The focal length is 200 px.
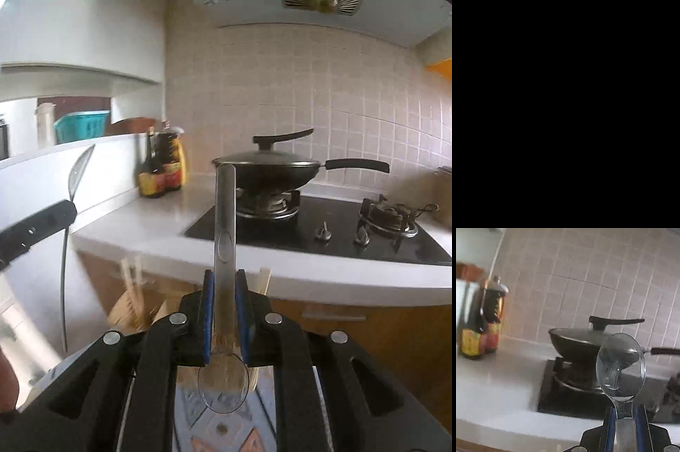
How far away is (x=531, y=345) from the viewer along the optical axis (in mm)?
906

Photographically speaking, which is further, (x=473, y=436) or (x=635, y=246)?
(x=635, y=246)

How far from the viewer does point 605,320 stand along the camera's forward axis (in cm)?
63.5

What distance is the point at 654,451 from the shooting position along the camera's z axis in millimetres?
70

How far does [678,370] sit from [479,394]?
0.95 m

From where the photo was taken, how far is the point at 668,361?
0.95 m

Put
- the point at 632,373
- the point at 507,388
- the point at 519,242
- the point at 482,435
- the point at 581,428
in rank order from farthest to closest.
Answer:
the point at 519,242, the point at 507,388, the point at 581,428, the point at 482,435, the point at 632,373

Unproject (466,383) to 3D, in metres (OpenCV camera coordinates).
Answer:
(-0.277, 0.102, 0.489)

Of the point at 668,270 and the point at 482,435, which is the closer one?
the point at 482,435

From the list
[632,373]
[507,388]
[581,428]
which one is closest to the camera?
[632,373]

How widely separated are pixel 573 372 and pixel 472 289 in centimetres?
49.0

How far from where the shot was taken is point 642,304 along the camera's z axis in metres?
0.90

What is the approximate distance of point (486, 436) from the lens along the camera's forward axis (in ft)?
1.12

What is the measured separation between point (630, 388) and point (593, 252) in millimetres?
844

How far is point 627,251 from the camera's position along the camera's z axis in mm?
858

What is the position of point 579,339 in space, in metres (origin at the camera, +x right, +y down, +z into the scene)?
(0.028, -0.001, 0.528)

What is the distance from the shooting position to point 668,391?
693 mm

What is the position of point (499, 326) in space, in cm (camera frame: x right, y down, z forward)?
(-27.7, -5.9, 78.7)

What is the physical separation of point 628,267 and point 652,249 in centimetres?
16.1

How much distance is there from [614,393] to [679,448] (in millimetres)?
69

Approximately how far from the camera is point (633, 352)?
0.488 feet

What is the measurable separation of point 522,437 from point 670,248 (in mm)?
1000

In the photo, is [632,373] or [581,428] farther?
[581,428]
